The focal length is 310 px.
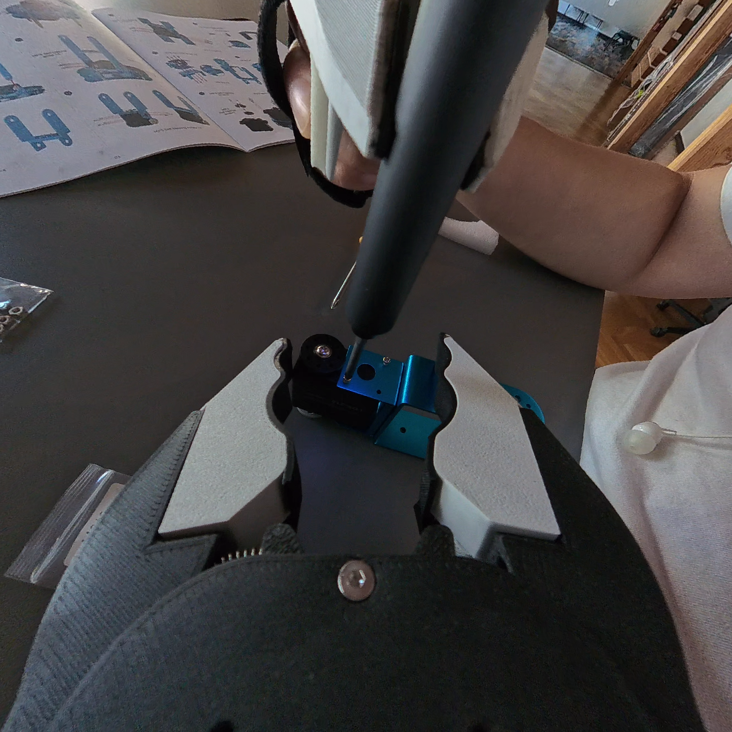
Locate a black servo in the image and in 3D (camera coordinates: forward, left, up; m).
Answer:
(328, 392), at (0.135, 0.016, -0.012)

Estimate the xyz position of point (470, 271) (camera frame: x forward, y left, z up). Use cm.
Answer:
(27.4, -9.3, 8.5)

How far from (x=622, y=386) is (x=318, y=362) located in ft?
0.676

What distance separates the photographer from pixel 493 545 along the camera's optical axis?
6.1cm

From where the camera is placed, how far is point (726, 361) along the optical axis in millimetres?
161

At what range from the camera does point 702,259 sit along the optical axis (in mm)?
240

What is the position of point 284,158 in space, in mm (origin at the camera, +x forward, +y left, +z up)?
(292, 78, 198)

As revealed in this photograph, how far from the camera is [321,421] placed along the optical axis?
17.0 cm

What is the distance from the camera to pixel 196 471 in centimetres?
7.3

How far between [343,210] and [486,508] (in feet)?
0.896

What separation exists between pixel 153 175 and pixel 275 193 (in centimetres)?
9.0

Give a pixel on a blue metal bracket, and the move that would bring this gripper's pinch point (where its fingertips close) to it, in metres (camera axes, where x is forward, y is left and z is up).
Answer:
(376, 376), offset (-0.018, -0.005, -0.019)

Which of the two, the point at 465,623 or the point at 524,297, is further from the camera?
the point at 524,297

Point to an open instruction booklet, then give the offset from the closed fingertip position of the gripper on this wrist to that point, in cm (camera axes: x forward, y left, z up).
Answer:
(119, 79), offset (11.2, 21.3, 23.3)

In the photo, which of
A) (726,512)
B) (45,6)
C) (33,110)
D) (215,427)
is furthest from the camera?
(45,6)

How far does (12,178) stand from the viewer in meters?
0.200

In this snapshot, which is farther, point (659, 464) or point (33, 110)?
point (33, 110)

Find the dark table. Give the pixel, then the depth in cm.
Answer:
(178, 277), 19.4 cm

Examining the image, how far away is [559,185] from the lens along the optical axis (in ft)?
0.774

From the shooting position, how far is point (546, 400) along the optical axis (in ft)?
0.717

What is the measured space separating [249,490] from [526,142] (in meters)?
0.284
